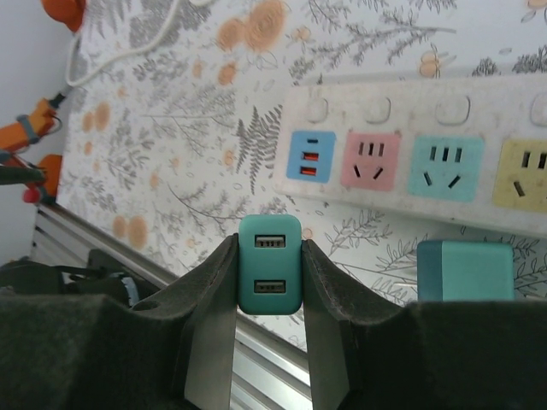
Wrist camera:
Does the point at (28, 96) or the point at (155, 26) sit farther from the camera?
point at (28, 96)

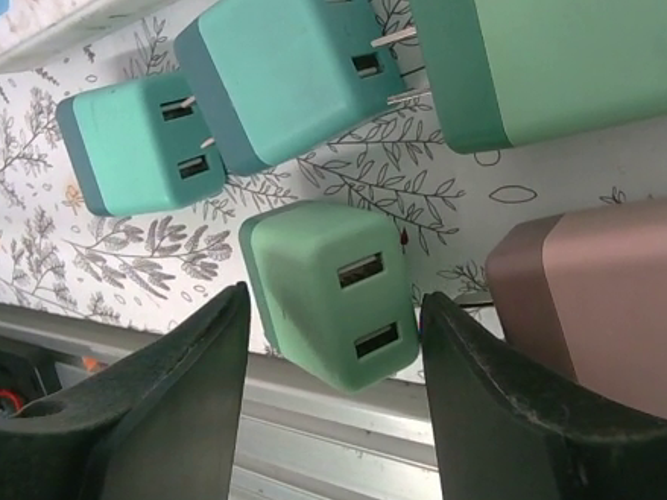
Does the point at (90, 78) or the point at (189, 120) sit farther from the camera?
point at (90, 78)

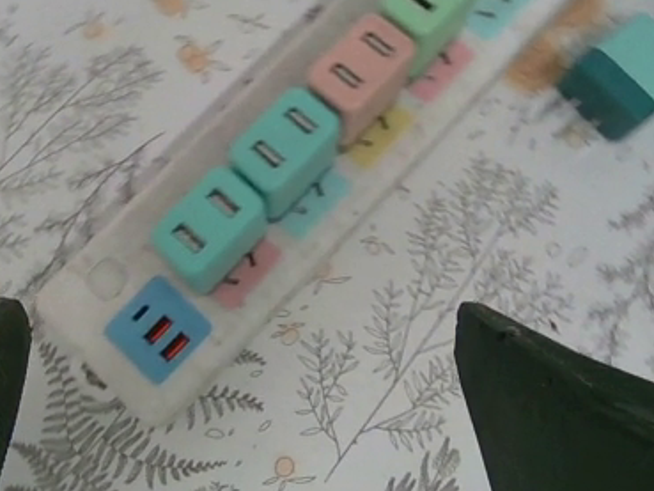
Does the point at (365, 486) or the point at (527, 68) sit farther from the camera?
point at (527, 68)

